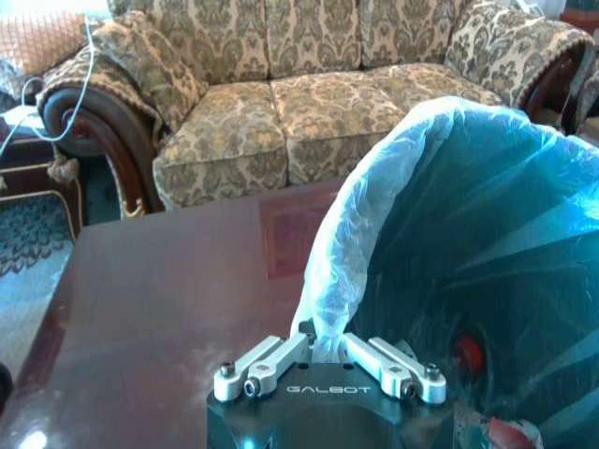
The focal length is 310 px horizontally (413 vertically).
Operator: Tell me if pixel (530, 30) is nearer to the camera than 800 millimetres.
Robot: no
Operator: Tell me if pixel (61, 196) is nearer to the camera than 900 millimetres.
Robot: no
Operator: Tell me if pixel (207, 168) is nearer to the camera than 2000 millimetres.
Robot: yes
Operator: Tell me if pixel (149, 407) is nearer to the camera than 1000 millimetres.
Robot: yes
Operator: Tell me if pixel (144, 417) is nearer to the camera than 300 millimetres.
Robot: no
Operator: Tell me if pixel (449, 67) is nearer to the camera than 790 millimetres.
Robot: no
